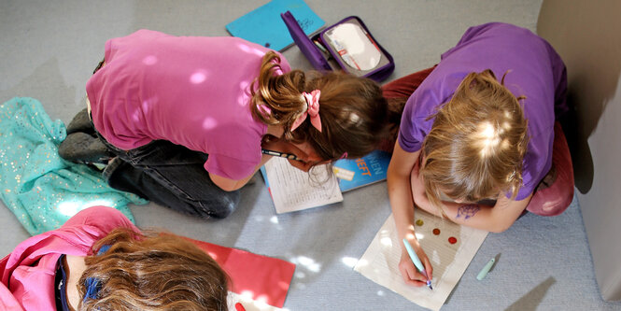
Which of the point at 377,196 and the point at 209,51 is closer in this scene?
the point at 209,51

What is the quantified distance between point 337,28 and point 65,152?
893 millimetres

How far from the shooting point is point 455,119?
0.87 metres

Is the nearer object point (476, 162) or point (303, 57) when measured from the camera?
point (476, 162)

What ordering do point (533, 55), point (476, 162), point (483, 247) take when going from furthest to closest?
1. point (483, 247)
2. point (533, 55)
3. point (476, 162)

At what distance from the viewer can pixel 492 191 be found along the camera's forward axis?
2.96ft

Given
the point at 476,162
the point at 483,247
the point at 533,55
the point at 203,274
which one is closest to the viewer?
the point at 203,274

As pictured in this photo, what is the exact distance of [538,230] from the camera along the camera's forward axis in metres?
1.23

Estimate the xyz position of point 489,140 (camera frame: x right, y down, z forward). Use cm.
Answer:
(31, -3, 84)

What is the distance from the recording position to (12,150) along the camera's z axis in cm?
136

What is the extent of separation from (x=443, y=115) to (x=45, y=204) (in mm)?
1064

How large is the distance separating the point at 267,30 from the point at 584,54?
0.97 m

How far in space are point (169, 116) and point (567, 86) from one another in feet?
3.30

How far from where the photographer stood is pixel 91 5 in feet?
6.02

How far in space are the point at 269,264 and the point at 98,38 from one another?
109cm

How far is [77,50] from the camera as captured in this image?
5.59 ft

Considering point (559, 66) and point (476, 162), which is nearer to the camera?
point (476, 162)

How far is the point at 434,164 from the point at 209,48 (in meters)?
0.51

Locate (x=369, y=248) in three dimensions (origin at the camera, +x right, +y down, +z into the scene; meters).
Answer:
(0.15, 0.24, 1.23)

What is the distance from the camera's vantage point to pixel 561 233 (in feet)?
4.00

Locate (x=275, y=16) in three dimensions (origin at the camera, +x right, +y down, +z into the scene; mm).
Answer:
(-121, -489, 1688)

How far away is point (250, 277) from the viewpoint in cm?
120

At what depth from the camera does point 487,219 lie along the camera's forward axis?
3.81ft
